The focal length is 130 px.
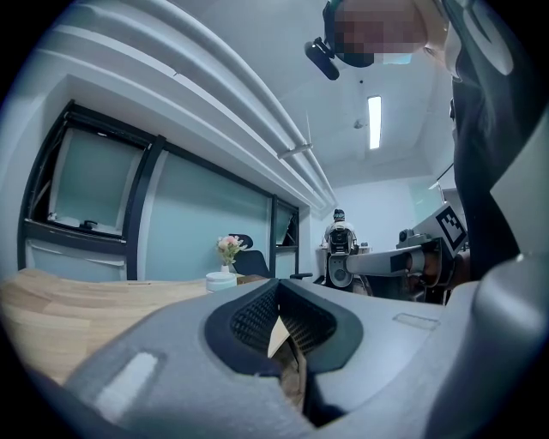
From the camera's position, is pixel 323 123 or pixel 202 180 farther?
pixel 323 123

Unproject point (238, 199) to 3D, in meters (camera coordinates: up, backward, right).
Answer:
(0.231, -1.584, -0.476)

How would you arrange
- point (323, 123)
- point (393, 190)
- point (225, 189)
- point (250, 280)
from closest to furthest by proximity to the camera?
point (250, 280) → point (225, 189) → point (323, 123) → point (393, 190)

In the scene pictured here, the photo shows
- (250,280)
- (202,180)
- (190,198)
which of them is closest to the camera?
(250,280)

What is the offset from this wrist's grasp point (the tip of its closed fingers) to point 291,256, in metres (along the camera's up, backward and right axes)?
(-0.768, -2.517, 0.295)

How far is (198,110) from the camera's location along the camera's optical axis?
762 mm

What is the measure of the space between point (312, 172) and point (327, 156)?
1.588 m

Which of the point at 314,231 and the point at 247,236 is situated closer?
the point at 247,236

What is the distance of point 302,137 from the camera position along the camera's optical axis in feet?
3.793

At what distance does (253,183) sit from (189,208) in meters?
0.898

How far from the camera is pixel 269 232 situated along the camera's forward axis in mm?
2024

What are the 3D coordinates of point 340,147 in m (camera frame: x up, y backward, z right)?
(1.659, -2.670, 1.524)

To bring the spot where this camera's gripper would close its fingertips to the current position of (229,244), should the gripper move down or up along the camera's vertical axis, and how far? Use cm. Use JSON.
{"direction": "down", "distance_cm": 10.9}

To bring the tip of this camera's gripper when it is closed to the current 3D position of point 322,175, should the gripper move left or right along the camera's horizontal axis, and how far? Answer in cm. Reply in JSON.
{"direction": "right", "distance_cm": 66.8}

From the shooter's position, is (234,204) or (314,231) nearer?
(234,204)

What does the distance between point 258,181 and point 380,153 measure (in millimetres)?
3318

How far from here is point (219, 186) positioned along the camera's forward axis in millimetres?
1353

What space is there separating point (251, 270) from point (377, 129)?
2.747 metres

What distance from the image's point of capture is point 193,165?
1105 mm

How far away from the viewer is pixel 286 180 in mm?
1959

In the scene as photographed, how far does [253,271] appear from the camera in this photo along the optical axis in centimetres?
118.9

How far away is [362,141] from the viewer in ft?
7.656

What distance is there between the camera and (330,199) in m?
2.847

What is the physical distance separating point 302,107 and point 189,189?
7.231 feet

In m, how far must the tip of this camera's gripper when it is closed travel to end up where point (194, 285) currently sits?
0.782

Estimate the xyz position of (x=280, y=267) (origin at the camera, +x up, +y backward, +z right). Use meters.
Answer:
(-0.911, -2.243, 0.061)

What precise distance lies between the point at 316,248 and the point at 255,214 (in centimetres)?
180.4
